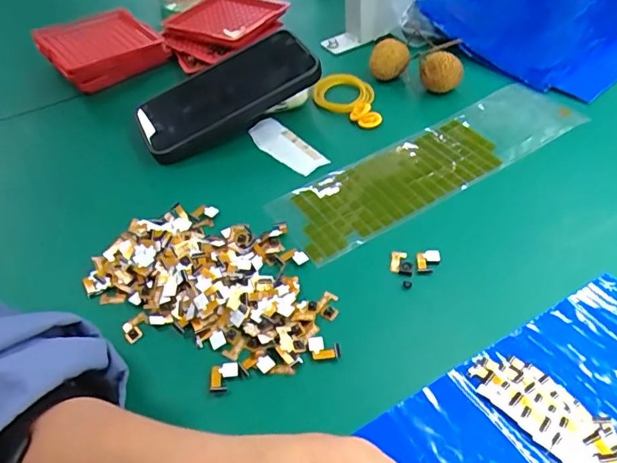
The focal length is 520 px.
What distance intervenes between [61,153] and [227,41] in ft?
0.647

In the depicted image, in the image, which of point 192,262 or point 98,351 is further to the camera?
point 192,262

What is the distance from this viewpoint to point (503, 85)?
479 mm

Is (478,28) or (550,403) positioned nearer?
(550,403)

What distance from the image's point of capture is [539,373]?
11.11 inches

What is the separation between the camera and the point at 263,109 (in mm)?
432

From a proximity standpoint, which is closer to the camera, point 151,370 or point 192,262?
point 151,370

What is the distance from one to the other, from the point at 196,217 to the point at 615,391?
0.924 ft

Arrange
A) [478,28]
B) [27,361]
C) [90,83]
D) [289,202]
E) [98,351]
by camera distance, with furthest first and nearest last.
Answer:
[478,28] → [90,83] → [289,202] → [98,351] → [27,361]

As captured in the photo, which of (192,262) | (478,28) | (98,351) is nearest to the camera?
(98,351)

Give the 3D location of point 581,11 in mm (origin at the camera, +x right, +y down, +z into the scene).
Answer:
(326, -263, 630)

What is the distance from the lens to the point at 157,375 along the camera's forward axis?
293mm

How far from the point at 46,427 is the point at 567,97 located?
1.527 feet

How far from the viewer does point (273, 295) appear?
0.319 m

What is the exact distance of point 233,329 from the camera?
1.001ft

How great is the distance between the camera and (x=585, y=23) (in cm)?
59.2

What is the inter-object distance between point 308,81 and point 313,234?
0.150 m

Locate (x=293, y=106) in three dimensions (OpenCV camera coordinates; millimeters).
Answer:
(-14, -112, 465)

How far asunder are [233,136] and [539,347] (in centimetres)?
28.6

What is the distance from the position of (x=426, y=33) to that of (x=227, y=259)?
32.6cm

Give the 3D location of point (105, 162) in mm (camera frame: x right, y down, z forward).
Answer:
(-189, -64, 475)

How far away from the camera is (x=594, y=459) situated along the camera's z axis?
249mm

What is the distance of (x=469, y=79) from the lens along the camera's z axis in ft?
1.593
